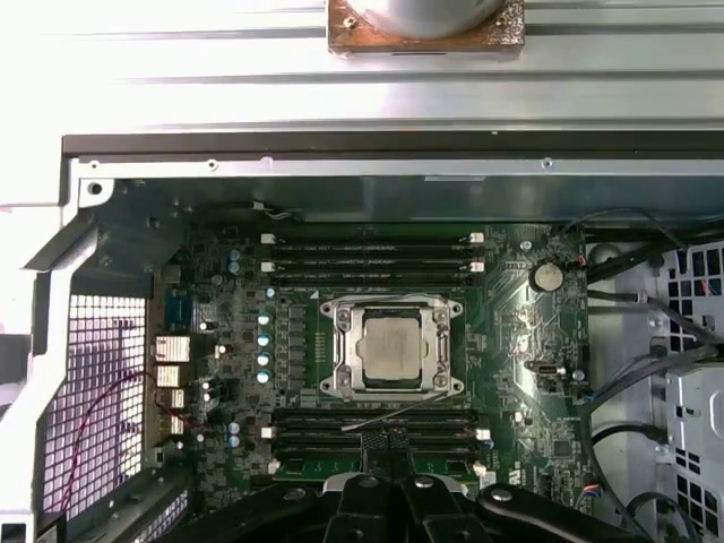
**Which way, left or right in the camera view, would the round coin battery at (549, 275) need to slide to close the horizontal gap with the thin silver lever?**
Left

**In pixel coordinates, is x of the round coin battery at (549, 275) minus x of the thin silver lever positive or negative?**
Positive

